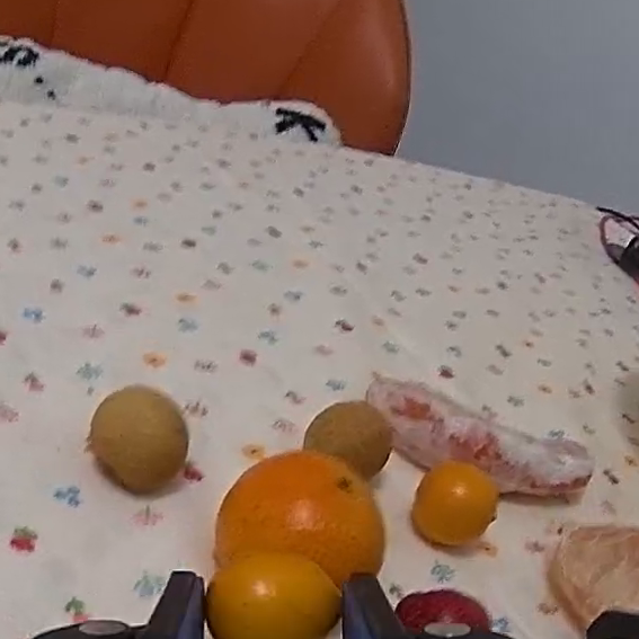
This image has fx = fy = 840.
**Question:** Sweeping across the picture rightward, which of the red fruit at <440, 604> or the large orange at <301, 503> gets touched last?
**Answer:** the red fruit

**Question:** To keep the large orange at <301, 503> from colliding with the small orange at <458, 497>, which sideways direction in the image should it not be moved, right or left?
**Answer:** right

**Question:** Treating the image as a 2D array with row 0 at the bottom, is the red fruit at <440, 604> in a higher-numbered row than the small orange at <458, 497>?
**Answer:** no

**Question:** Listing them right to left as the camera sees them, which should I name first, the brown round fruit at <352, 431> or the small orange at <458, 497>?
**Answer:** the small orange

